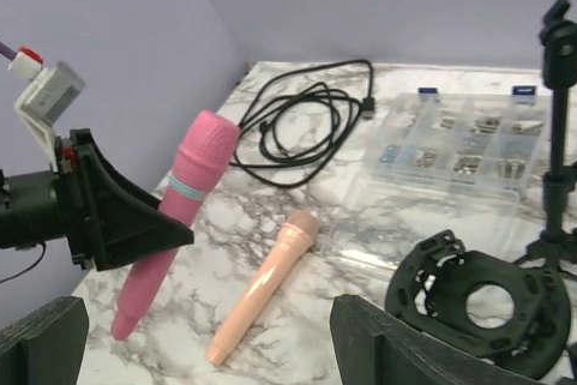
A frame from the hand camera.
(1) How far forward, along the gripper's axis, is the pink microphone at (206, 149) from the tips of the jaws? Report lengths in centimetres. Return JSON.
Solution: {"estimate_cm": 22.3}
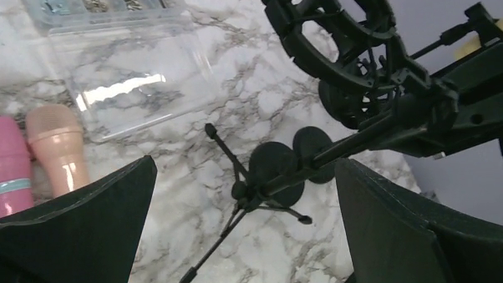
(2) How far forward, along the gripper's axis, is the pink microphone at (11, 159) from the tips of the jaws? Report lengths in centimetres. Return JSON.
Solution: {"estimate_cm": 7.8}
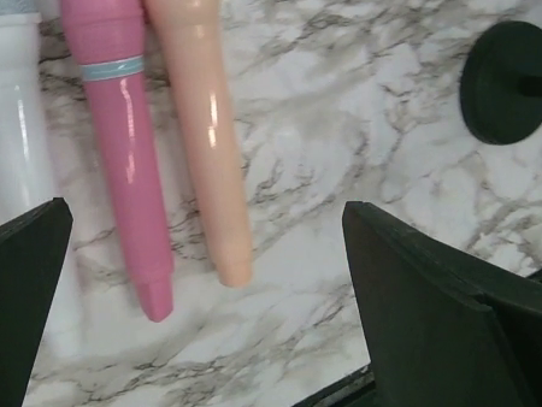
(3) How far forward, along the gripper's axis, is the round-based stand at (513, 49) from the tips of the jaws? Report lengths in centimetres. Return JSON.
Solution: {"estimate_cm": 24.3}
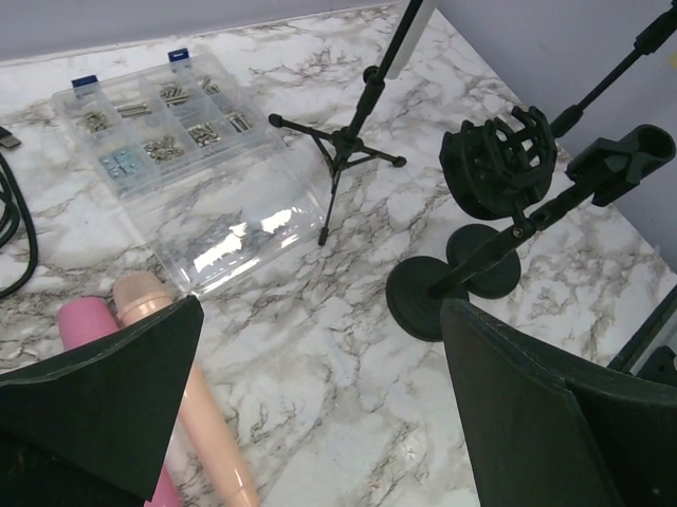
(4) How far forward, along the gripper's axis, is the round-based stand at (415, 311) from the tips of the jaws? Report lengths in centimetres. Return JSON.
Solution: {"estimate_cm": 18.2}
